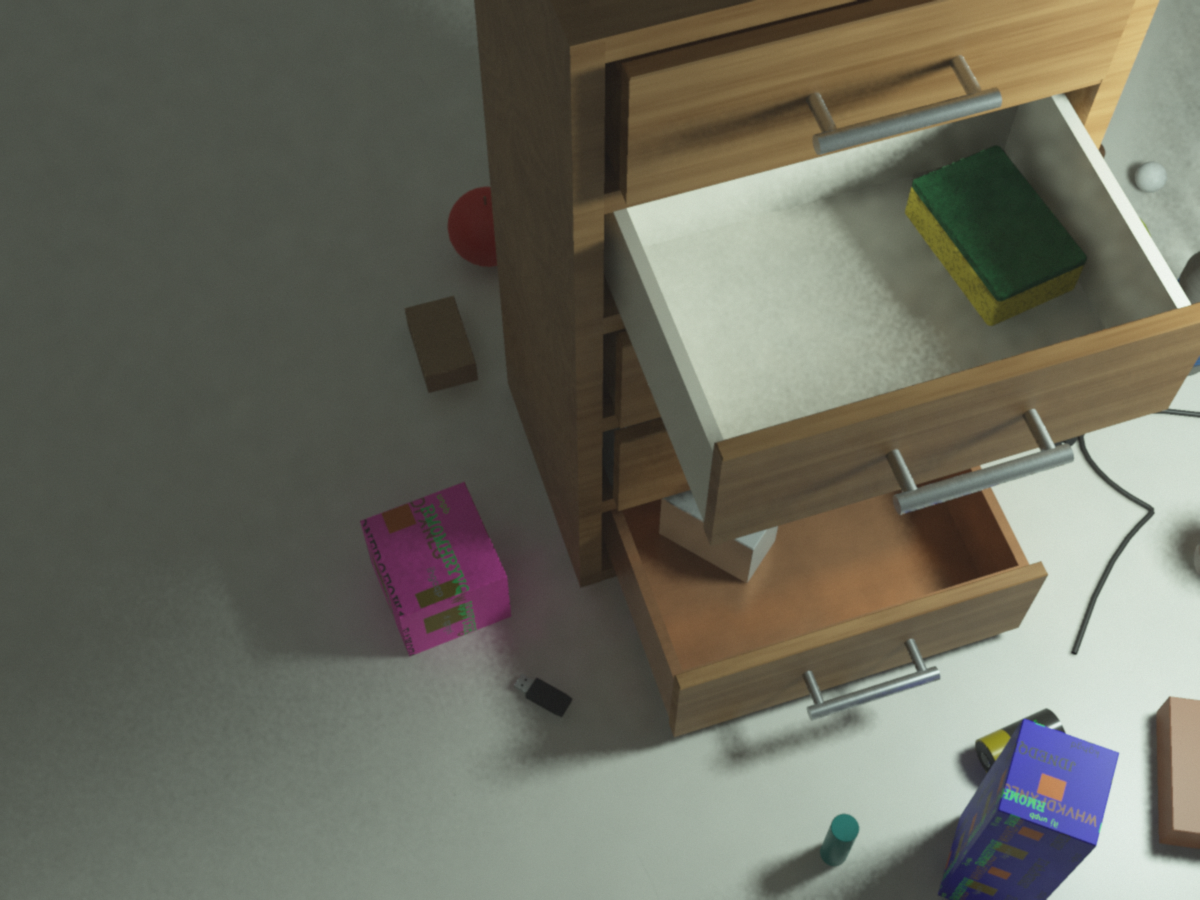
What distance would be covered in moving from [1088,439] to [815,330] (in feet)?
1.649

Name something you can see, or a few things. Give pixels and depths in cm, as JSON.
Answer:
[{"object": "plug", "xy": [544, 694], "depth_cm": 130.2}, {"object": "box", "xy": [1030, 817], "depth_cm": 104.8}]

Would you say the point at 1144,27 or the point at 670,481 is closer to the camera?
the point at 1144,27

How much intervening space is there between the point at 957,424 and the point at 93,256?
902mm

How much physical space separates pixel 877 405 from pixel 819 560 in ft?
1.593

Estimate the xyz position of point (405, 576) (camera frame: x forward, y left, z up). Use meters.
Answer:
(1.275, 0.148, -0.096)

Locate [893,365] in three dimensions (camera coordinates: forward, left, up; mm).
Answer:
(1003, -176, 51)

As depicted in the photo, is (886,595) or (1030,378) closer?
(1030,378)

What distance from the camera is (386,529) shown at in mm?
1294

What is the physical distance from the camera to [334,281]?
4.925ft

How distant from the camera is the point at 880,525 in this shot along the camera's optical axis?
4.464 ft

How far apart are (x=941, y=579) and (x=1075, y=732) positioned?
155 mm

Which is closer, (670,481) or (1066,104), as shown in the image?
(1066,104)

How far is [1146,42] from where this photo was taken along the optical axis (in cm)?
164.1

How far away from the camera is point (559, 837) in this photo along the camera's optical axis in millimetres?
1256

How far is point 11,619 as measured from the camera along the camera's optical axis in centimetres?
134.1

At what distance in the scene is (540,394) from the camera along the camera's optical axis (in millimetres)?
1262

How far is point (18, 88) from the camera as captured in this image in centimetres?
160.9
